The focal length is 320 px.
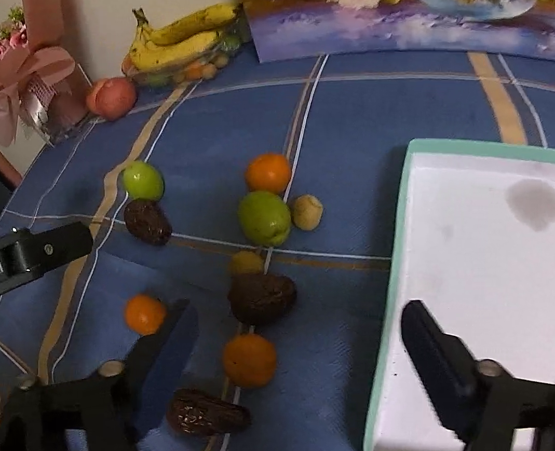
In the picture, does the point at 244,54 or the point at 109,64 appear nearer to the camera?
the point at 244,54

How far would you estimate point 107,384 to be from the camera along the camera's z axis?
0.210 feet

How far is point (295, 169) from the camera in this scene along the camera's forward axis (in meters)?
0.28

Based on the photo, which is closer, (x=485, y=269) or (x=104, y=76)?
(x=485, y=269)

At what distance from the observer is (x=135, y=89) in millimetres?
487

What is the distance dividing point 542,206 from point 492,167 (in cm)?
5.4

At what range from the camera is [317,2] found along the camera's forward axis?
0.33 m

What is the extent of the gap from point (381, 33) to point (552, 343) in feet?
1.25

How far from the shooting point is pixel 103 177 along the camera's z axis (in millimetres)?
386

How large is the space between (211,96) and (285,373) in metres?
0.36

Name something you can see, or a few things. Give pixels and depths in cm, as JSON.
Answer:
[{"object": "date", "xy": [207, 419], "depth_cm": 16.7}]

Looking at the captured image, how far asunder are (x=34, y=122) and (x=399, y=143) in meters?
0.57

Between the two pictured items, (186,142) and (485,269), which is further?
(186,142)

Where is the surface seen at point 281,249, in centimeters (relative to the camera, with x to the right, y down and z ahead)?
(0.3, 1.9, 24.2)

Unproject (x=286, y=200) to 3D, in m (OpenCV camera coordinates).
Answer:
(0.007, -0.021, 0.267)

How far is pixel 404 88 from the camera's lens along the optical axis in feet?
0.97

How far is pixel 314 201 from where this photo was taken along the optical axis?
0.24 m

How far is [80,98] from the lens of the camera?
1.649 feet
